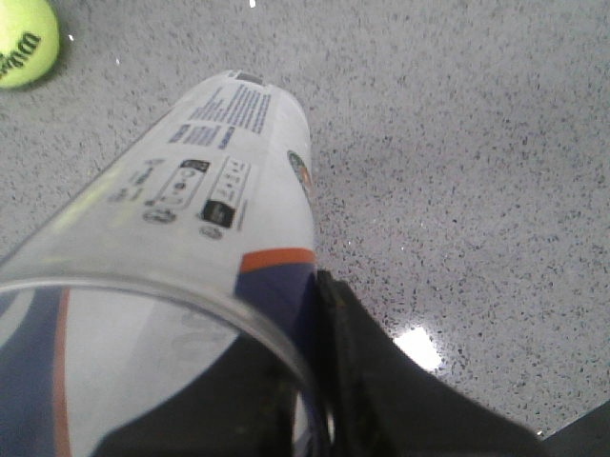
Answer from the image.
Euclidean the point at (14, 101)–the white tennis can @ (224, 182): 27 centimeters.
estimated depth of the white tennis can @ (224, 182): 11 centimeters.
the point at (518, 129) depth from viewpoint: 31 centimeters.
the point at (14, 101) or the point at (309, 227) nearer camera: The point at (309, 227).
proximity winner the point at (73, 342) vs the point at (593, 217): The point at (73, 342).
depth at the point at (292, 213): 12 centimeters.
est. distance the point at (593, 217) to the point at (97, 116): 33 centimeters.
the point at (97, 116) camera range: 31 centimeters.
